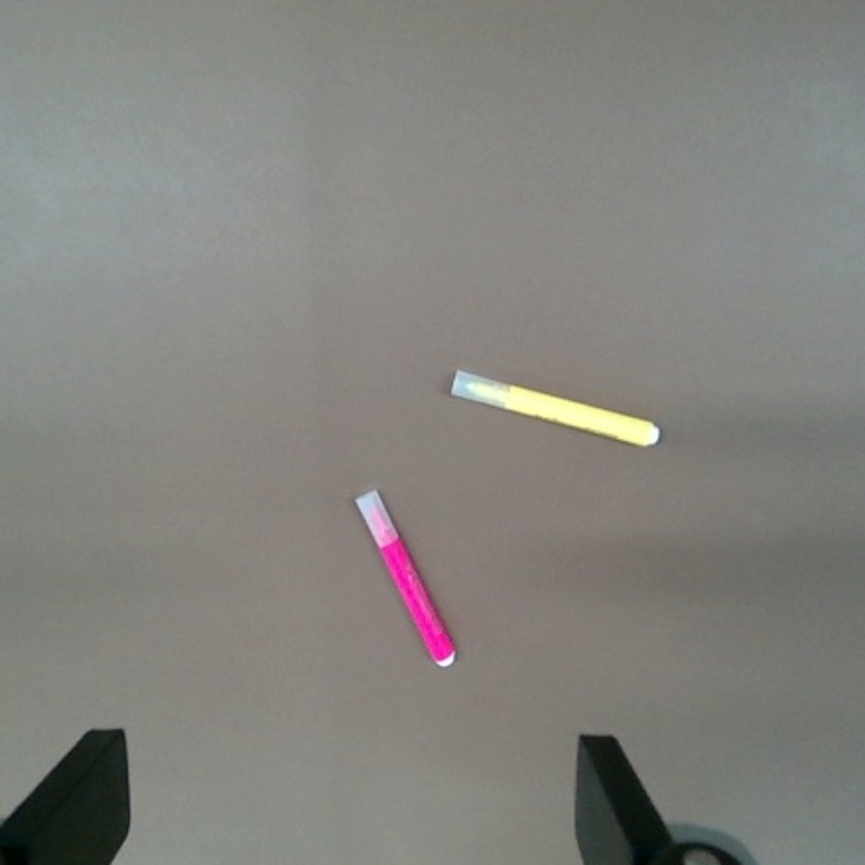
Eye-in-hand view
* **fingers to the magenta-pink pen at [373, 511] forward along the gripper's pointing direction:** 343 mm
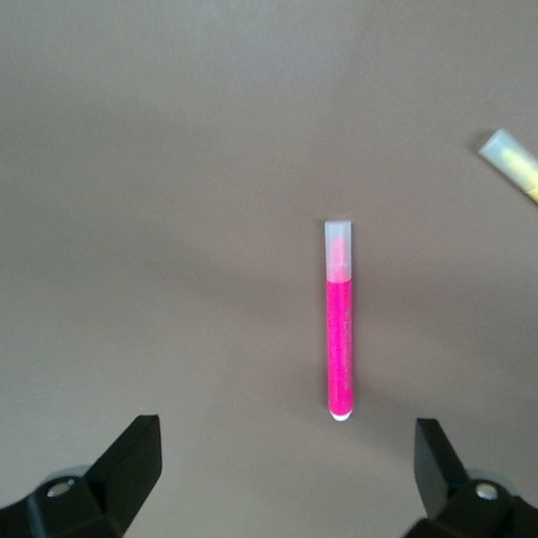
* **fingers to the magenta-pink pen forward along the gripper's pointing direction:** 103 mm
